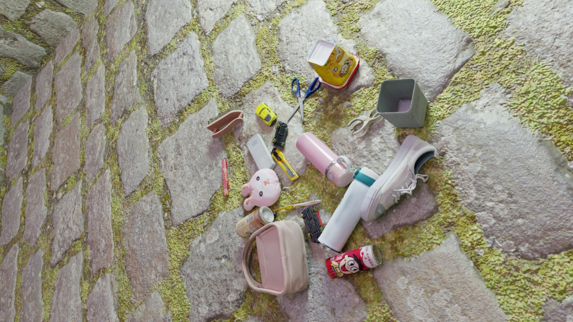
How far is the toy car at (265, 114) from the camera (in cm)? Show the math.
Edge pixels: (257, 105), (275, 123)
Actual span across the line of sight: about 8.3 cm
Apparent span = sqrt((275 - 257)^2 + (123 - 105)^2) = 25 px
Focal length: about 410 px
Distance from the camera = focal length * actual span / apparent span = 410 * 8.3 / 25 = 136.1 cm
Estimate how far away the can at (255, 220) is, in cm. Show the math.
Edge pixels: (237, 233), (271, 210)
Actual span across the line of sight: about 12.2 cm
Apparent span = sqrt((271 - 237)^2 + (233 - 210)^2) = 41 px
Distance from the camera = focal length * actual span / apparent span = 410 * 12.2 / 41 = 122.0 cm
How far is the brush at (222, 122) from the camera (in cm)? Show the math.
Edge pixels: (211, 131), (242, 111)
Actual span across the line of sight: about 13.2 cm
Apparent span = sqrt((242 - 211)^2 + (131 - 111)^2) = 37 px
Distance from the camera = focal length * actual span / apparent span = 410 * 13.2 / 37 = 146.3 cm
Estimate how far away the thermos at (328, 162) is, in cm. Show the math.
Edge pixels: (298, 138), (352, 179)
Actual span across the line of sight: about 19.0 cm
Apparent span = sqrt((352 - 298)^2 + (179 - 138)^2) = 68 px
Distance from the camera = focal length * actual span / apparent span = 410 * 19.0 / 68 = 114.6 cm
